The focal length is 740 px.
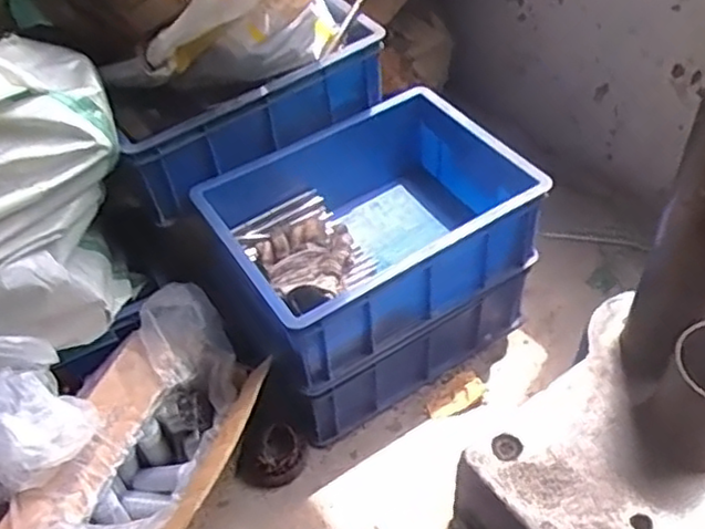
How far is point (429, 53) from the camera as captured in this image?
53.99 inches

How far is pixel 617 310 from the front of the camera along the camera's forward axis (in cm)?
62.8

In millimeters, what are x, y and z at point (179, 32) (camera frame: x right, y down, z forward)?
(-208, -279, 896)

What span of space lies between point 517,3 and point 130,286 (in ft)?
2.763

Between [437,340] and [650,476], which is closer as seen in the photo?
[650,476]

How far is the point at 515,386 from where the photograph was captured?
1099 mm

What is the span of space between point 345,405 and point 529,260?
32.8 centimetres

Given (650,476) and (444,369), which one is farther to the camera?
(444,369)

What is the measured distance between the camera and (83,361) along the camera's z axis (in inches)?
41.53

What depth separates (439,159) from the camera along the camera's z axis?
118.8cm

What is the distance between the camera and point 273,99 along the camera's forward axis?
1.013m

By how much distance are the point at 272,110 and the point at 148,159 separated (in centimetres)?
18.3

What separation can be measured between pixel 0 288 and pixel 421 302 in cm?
51.6

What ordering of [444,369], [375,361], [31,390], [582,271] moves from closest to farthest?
[31,390] < [375,361] < [444,369] < [582,271]

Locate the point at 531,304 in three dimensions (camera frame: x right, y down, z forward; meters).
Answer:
(0.292, 0.066, 1.209)

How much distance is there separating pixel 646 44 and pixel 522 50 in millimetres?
243

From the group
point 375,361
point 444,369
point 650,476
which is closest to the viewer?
point 650,476

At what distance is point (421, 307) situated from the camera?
98.5 centimetres

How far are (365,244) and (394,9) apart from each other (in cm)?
45.0

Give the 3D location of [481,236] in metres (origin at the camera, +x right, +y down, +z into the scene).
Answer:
(0.166, -0.036, 0.950)

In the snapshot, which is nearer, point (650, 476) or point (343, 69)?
point (650, 476)

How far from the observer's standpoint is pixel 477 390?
108.4 cm

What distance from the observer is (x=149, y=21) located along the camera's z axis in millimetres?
927
